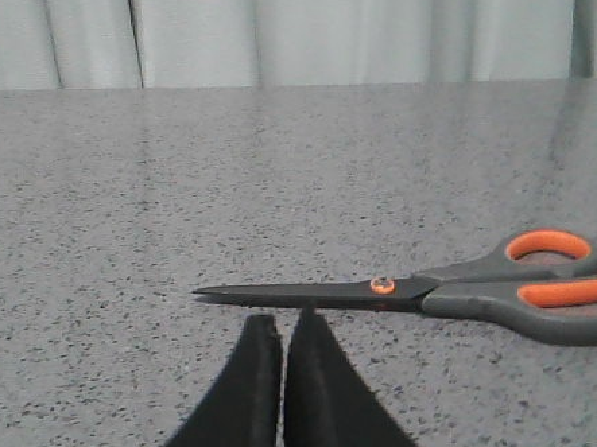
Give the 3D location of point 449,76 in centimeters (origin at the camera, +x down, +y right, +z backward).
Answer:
(-14.0, 14.3, -62.7)

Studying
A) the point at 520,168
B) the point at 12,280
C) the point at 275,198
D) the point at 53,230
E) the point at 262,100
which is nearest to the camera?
the point at 12,280

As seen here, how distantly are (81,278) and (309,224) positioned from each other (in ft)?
0.39

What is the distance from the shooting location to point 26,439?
222 mm

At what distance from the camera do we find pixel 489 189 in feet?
1.32

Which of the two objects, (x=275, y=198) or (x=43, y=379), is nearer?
(x=43, y=379)

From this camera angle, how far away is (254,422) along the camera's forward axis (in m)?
0.08

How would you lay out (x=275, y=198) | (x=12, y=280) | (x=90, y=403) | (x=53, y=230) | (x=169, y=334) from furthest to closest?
(x=275, y=198)
(x=53, y=230)
(x=12, y=280)
(x=169, y=334)
(x=90, y=403)

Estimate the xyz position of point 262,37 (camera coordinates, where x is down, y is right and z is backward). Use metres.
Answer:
(-0.174, -0.034, -0.607)

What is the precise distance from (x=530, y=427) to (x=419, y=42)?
17.05 inches

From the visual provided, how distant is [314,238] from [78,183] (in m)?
0.16

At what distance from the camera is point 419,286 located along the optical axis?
29.2cm

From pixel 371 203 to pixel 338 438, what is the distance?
308mm

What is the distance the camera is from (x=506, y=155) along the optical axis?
453 mm

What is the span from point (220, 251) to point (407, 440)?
0.26 m

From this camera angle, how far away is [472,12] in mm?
596

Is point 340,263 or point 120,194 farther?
point 120,194

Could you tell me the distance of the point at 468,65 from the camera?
0.62m

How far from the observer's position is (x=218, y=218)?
14.30 inches

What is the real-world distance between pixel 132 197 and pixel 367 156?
0.16m

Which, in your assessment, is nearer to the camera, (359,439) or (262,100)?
(359,439)

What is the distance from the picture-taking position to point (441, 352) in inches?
10.45

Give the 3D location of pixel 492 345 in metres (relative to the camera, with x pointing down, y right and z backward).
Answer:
(0.048, 0.077, -0.270)
